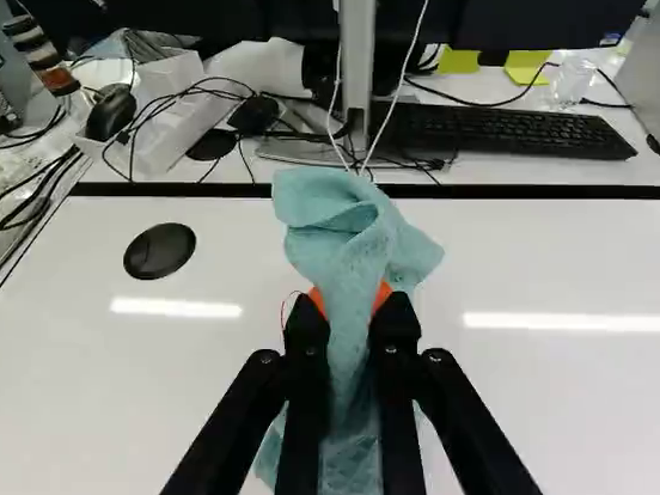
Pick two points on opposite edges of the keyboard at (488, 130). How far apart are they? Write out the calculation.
Physical size ~ 40.9 cm
Edges: (385, 127), (620, 135)
Size in the image = sqrt((620 - 385)**2 + (135 - 127)**2) = 235 px
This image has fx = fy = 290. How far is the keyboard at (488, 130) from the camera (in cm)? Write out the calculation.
Distance from the camera = focal length * physical size / size in the image = 290 * 40.9 / 235 = 50.5 cm
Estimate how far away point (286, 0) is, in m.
0.372
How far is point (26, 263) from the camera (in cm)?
36.1
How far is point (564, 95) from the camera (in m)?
0.536
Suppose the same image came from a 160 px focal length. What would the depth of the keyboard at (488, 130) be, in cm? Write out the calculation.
Distance from the camera = focal length * physical size / size in the image = 160 * 40.9 / 235 = 27.8 cm
